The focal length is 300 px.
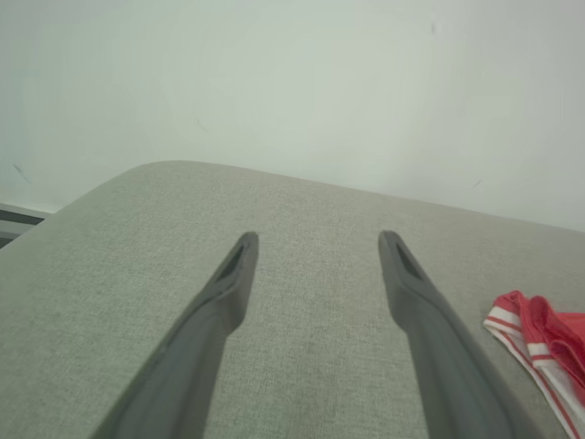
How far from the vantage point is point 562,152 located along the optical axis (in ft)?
1.732

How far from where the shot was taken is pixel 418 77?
513 mm

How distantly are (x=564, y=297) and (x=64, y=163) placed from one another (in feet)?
3.054

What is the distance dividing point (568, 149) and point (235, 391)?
70.2 centimetres

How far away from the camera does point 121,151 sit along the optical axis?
2.197 feet

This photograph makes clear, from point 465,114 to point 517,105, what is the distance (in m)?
0.089

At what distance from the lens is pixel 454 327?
6.8 cm

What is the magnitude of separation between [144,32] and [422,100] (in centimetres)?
51.0

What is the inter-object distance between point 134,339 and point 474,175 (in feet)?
2.058

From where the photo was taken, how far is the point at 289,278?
0.874ft

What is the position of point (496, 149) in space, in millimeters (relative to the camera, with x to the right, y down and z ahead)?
(394, -136, 548)

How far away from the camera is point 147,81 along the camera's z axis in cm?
58.8

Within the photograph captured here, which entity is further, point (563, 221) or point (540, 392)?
point (563, 221)

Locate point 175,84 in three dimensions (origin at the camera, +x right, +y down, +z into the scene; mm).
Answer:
(-220, -255, 583)

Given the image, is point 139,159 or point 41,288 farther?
point 139,159

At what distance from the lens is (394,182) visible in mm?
611

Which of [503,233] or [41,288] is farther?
[503,233]

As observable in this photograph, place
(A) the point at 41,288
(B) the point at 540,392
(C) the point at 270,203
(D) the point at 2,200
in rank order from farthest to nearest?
(D) the point at 2,200 → (C) the point at 270,203 → (A) the point at 41,288 → (B) the point at 540,392

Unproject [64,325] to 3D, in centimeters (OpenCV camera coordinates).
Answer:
(-16.7, 7.8, 22.2)

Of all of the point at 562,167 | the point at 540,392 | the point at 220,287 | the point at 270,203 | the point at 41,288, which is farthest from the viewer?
the point at 562,167

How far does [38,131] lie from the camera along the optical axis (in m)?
0.674

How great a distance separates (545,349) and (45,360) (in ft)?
1.165

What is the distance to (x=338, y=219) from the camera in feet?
1.177
